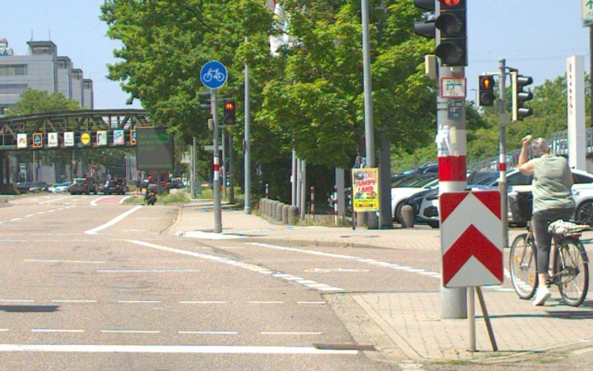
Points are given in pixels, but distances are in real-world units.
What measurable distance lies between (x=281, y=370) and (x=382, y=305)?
22.7 ft

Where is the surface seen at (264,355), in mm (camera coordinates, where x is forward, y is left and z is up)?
(17653, 256, -1351)

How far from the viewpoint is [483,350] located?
17873 mm

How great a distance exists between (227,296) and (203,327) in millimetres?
4305

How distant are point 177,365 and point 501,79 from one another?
73.7 feet

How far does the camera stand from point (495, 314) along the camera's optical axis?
71.2 feet

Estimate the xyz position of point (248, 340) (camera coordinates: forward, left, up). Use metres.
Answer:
(18.84, 0.42, -1.32)

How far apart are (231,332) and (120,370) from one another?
3415 mm

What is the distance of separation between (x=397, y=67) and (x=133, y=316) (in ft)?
91.5

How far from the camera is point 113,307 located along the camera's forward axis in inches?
894

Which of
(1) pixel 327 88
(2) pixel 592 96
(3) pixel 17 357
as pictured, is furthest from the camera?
(2) pixel 592 96

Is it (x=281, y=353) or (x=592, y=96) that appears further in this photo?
(x=592, y=96)

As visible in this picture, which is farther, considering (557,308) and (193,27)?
(193,27)

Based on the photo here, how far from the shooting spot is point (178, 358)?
56.9 feet

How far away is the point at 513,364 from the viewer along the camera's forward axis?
56.0ft

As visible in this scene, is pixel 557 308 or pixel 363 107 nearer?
pixel 557 308

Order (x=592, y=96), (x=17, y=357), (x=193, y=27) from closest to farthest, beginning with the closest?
(x=17, y=357) < (x=592, y=96) < (x=193, y=27)

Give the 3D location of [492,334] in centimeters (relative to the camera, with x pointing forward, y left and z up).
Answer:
(1927, -172, -129)

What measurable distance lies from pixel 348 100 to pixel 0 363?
3111cm

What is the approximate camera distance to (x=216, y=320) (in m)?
21.1

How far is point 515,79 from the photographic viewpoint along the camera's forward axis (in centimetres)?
3847

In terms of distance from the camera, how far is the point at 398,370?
16421mm

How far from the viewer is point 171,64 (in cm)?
7877
